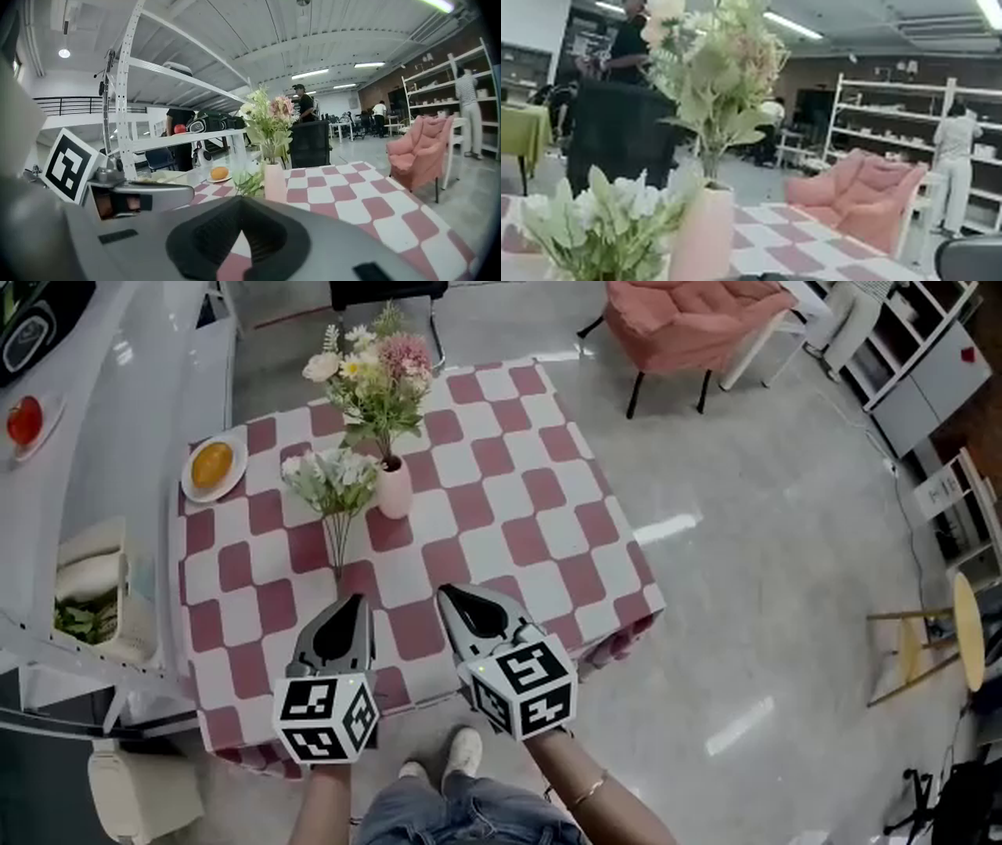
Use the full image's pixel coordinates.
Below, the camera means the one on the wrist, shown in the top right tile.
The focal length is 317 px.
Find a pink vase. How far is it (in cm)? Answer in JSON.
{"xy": [702, 235], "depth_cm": 27.7}
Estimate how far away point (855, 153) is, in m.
2.295
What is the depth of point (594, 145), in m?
1.317
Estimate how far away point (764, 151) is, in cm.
545.4
